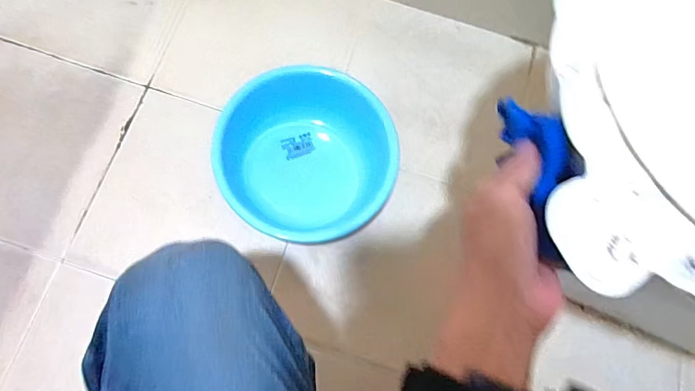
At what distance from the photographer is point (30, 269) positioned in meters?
0.587

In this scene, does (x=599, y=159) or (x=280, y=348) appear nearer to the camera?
(x=599, y=159)

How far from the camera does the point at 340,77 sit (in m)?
0.593

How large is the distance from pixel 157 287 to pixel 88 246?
1.467 ft

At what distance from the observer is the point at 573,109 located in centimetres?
27.4

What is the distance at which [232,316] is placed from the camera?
0.884 feet

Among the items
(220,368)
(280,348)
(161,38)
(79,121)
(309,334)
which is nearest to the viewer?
(220,368)

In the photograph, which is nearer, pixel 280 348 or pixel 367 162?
pixel 280 348

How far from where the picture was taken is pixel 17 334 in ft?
1.845

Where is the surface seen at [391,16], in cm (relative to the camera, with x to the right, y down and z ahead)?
(7.7, -32.3, 76.6)

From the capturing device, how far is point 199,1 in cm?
76.7

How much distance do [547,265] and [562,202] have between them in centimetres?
4.5

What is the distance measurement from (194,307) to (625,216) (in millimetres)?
263

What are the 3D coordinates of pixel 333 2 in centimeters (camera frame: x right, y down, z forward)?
(-2.8, -36.1, 78.3)

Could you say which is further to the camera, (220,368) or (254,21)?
(254,21)

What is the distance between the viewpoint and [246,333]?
0.271 m

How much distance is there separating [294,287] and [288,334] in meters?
0.308

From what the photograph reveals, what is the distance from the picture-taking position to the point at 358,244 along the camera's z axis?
64.2 centimetres

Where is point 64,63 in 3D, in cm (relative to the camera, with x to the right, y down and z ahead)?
(-48.0, -22.3, 67.9)

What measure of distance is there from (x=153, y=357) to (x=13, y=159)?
0.615 meters

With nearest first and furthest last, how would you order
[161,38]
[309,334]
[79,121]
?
[309,334] < [79,121] < [161,38]

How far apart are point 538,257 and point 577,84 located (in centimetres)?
11.1

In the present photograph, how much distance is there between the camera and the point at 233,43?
29.89 inches
